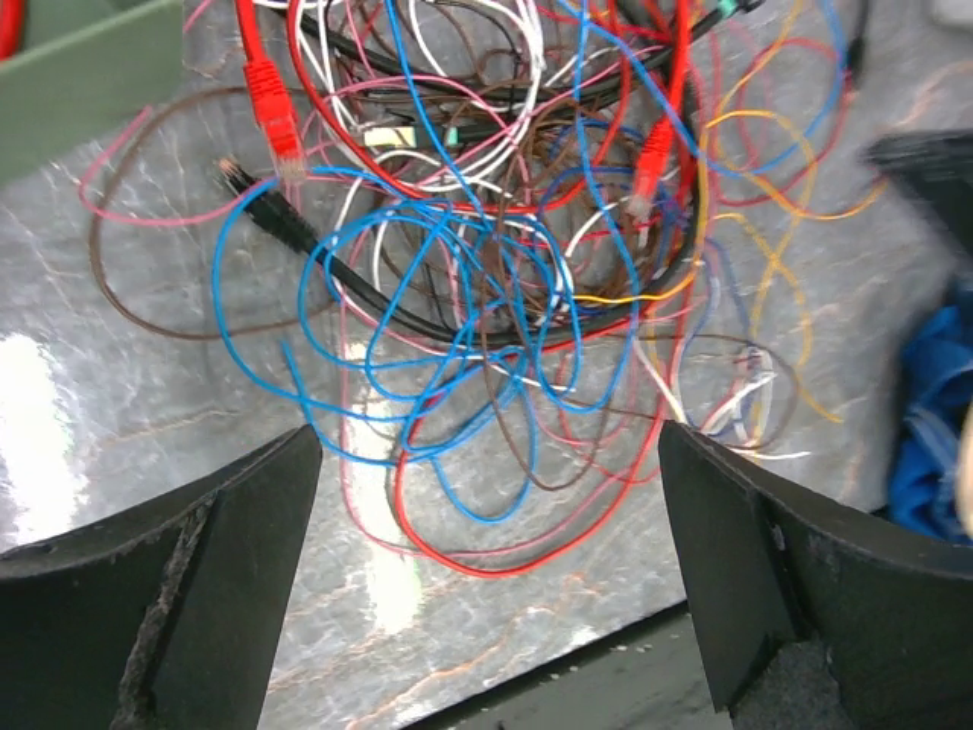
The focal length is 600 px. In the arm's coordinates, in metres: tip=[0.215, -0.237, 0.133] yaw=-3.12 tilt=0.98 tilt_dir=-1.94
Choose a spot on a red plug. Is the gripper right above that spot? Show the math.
Red plug: pixel (275, 113)
Going straight down, the gripper lands at: (354, 412)
Error right in the image ≈ -0.036 m
Error up in the image ≈ 0.108 m
Image right, in the arm's axes = (cos(yaw), sin(yaw)) = (cos(-3.12), sin(-3.12)) = (-1.000, -0.022)
Image up, in the arm's axes = (-sin(yaw), cos(yaw)) = (0.022, -1.000)
Move = error right * image right + error up * image up = -0.036 * (-1.000, -0.022) + 0.108 * (0.022, -1.000) = (0.038, -0.107) m
Goal = tip + move = (0.215, -0.237) + (0.038, -0.107) = (0.253, -0.344) m
Length of the move = sqrt(0.038^2 + (-0.107)^2) = 0.114 m
Lined up (within 0.02 m)? 0.114 >= 0.02, so no
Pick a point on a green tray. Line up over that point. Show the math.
Green tray: pixel (96, 60)
Going straight down, the gripper lands at: (354, 412)
Error right in the image ≈ -0.087 m
Error up in the image ≈ 0.103 m
Image right, in the arm's axes = (cos(yaw), sin(yaw)) = (cos(-3.12), sin(-3.12)) = (-1.000, -0.022)
Image up, in the arm's axes = (-sin(yaw), cos(yaw)) = (0.022, -1.000)
Move = error right * image right + error up * image up = -0.087 * (-1.000, -0.022) + 0.103 * (0.022, -1.000) = (0.089, -0.101) m
Goal = tip + move = (0.215, -0.237) + (0.089, -0.101) = (0.304, -0.338) m
Length of the move = sqrt(0.089^2 + (-0.101)^2) = 0.135 m
Lined up before the move (within 0.02 m)? 0.135 >= 0.02, so no
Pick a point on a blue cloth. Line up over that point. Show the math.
Blue cloth: pixel (937, 358)
Going straight down, the gripper lands at: (354, 412)
Error right in the image ≈ 0.407 m
Error up in the image ≈ 0.022 m
Image right, in the arm's axes = (cos(yaw), sin(yaw)) = (cos(-3.12), sin(-3.12)) = (-1.000, -0.022)
Image up, in the arm's axes = (-sin(yaw), cos(yaw)) = (0.022, -1.000)
Move = error right * image right + error up * image up = 0.407 * (-1.000, -0.022) + 0.022 * (0.022, -1.000) = (-0.407, -0.031) m
Goal = tip + move = (0.215, -0.237) + (-0.407, -0.031) = (-0.192, -0.268) m
Length of the move = sqrt((-0.407)^2 + (-0.031)^2) = 0.408 m
Lined up before the move (within 0.02 m)? 0.408 >= 0.02, so no
